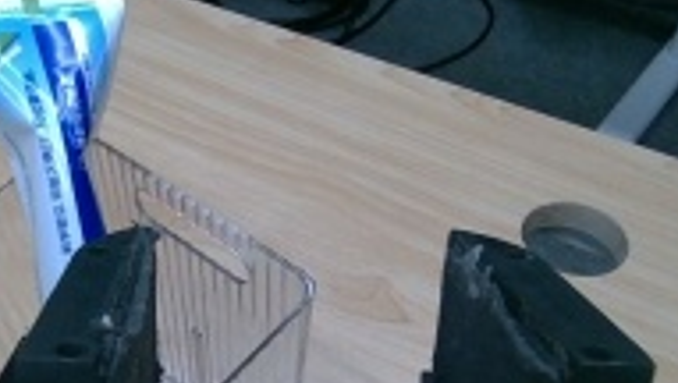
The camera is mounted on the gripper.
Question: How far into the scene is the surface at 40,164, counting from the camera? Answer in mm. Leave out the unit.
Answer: 218

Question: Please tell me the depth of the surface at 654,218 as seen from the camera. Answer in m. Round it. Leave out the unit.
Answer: 0.41

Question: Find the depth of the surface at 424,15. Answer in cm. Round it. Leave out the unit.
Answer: 174

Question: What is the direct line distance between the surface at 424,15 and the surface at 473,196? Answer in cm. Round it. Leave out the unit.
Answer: 138

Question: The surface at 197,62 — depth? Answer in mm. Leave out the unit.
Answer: 496

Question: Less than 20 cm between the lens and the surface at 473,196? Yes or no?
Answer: No

